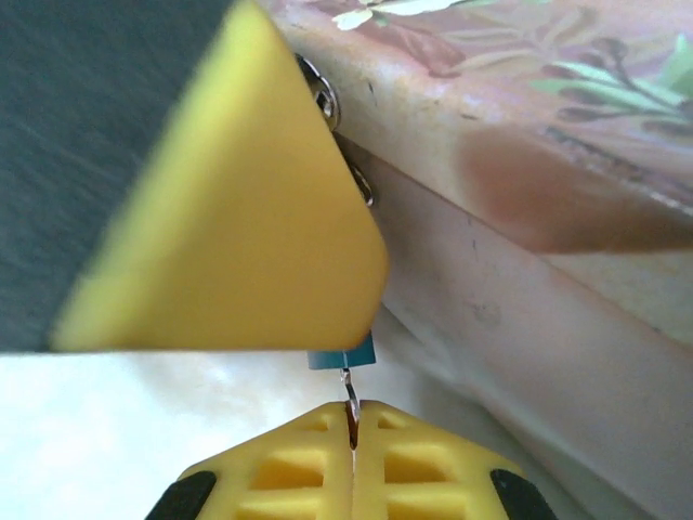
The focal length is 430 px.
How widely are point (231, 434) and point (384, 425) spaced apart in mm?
70

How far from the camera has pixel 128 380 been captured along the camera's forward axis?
0.154m

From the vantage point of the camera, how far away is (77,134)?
0.110 feet

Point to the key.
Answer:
(349,393)

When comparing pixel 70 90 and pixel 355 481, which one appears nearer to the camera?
pixel 70 90

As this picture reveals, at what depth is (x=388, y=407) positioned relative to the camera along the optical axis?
8.7cm

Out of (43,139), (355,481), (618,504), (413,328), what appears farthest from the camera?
(413,328)

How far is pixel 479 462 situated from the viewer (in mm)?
66

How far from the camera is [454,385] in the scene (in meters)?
0.125

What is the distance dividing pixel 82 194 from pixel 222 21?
0.066 ft

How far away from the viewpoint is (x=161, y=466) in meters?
0.131

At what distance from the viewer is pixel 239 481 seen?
62 mm

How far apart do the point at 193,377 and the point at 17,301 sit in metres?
0.125

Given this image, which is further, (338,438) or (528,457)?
(528,457)

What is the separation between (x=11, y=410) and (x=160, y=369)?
0.202 feet

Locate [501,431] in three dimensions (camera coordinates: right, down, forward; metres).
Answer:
(0.042, 0.045, 0.114)

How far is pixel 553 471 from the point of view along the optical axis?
10.2cm

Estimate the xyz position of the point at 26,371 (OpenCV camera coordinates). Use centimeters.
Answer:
(-12.9, 4.3, 16.9)
